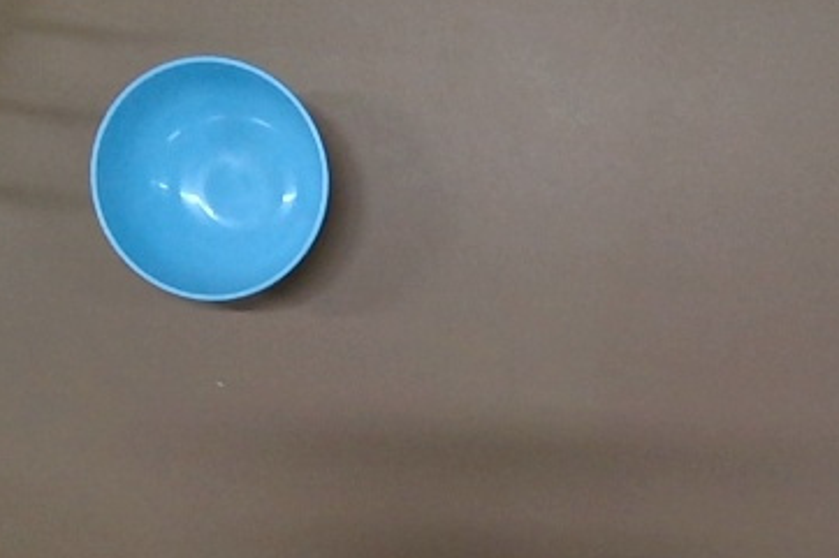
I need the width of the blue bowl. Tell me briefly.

That'd be about 132 mm.

